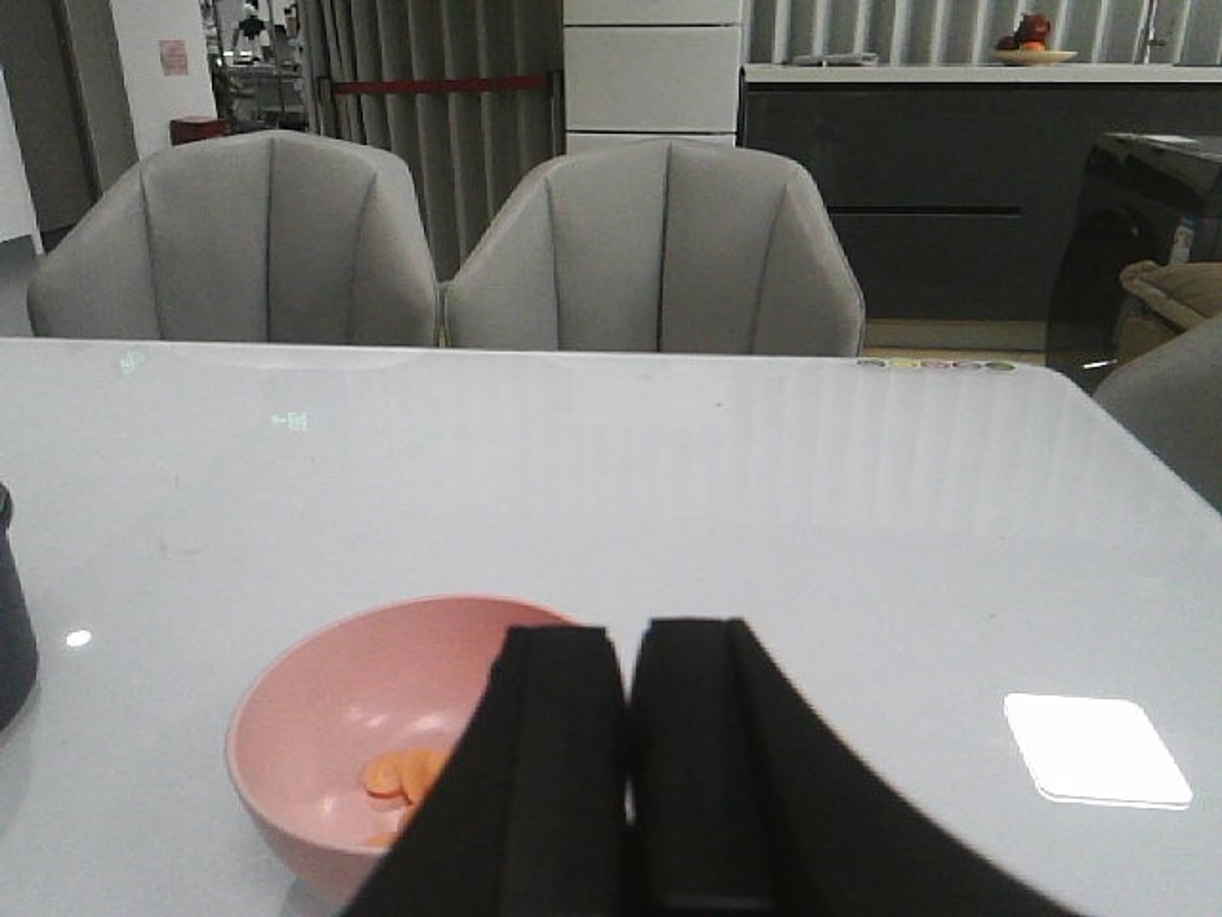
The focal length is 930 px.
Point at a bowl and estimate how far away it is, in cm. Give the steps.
Position in the image: (388, 679)
Edge pixels: (301, 642), (430, 746)
Span in pixels = sqrt((430 - 301)**2 + (746 - 642)**2) = 166 px
Physical span ~ 7.0 cm
Depth = focal length * physical span / span in pixels = 930 * 7.0 / 166 = 39.2 cm
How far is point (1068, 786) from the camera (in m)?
0.385
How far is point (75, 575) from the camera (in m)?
0.542
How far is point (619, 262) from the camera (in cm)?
124.3
